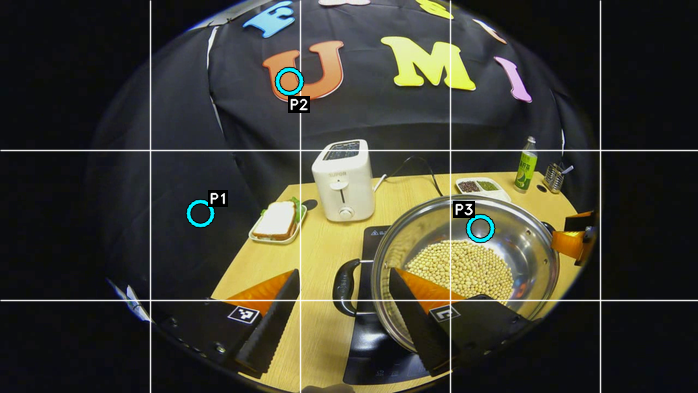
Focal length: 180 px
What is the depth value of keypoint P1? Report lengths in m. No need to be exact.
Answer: 0.46 m
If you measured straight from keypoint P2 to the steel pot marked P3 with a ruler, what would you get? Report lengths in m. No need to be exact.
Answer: 0.69 m
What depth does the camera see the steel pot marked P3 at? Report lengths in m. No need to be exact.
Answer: 0.21 m
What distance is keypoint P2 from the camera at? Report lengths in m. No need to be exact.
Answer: 0.44 m
